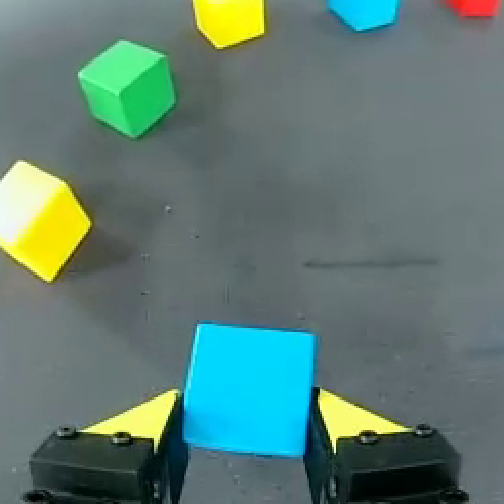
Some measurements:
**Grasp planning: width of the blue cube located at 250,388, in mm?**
approximately 30 mm

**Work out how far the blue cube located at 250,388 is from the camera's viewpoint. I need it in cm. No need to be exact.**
approximately 10 cm

